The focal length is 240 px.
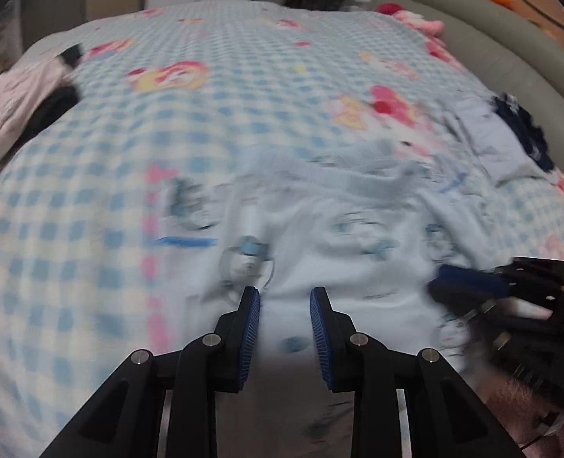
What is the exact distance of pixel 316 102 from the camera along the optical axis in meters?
0.25

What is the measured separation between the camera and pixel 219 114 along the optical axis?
19.8cm

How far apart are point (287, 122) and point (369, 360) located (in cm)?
20.9

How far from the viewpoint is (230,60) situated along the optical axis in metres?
0.28

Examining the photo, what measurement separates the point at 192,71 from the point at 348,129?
0.688 ft

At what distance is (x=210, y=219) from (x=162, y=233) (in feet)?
0.10

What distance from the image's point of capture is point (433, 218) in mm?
155

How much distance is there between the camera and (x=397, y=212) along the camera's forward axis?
156 mm

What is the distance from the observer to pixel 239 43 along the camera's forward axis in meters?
0.35

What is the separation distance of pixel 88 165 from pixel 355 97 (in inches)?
12.67

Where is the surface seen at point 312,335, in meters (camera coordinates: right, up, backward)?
(0.015, -0.052, -0.111)

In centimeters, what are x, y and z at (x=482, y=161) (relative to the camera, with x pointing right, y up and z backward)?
(31.8, 10.9, -27.1)

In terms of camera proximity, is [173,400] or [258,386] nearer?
[173,400]

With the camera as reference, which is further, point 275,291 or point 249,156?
point 249,156

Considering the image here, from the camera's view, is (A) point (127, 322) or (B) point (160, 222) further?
(B) point (160, 222)

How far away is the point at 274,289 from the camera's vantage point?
4.77 inches

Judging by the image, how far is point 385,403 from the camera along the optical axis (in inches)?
1.87

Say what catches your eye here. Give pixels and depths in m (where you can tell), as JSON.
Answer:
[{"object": "checked blanket", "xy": [249, 91], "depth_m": 0.236}, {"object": "pale grey garment", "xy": [494, 138]}]
